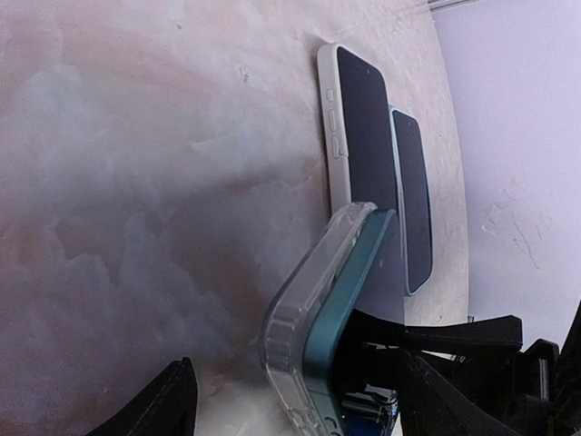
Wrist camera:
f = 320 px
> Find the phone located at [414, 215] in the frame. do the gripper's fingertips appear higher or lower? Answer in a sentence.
In the frame, the gripper's fingertips appear lower than the phone located at [414, 215].
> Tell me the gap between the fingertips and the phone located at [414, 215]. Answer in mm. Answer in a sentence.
That's about 187 millimetres.
